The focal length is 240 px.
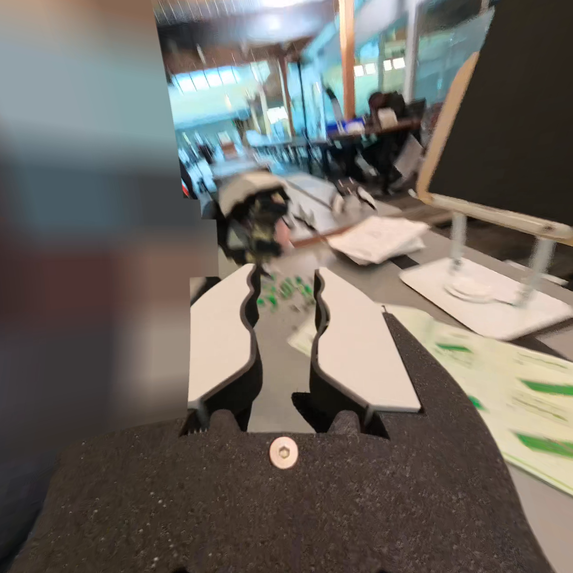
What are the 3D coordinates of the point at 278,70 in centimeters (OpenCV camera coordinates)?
(-15.5, -424.1, 472.2)

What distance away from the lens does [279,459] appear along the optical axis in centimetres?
5.2

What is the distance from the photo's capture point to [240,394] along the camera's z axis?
0.229 feet

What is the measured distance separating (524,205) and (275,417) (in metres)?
0.44

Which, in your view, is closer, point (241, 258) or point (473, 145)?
point (241, 258)

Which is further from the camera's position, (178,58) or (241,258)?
(178,58)

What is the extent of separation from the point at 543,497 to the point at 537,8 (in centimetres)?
56.8

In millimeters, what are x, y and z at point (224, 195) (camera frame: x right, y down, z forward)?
(-59, -86, 227)

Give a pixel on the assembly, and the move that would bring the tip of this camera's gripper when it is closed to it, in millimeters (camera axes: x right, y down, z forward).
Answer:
(263,226), offset (-18, -37, 41)

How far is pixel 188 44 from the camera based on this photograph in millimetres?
3924

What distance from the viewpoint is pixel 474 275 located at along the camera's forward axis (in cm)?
49.5

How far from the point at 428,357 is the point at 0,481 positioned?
363mm

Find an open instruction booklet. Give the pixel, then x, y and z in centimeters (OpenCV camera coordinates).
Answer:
(465,372), at (24.7, 11.8, 33.2)

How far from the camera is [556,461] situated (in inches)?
9.43

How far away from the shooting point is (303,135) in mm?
4992

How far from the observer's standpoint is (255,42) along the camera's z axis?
14.031 feet

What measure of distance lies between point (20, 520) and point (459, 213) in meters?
0.68

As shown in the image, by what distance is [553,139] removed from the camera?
0.30 m

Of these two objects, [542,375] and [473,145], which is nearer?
[542,375]
